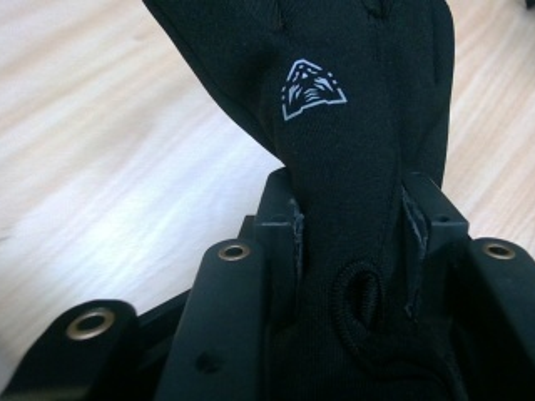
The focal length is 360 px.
**Question:** Quick one: is the small white emblem under 2.5 cm wide? (Y/N)
**Answer:** Y

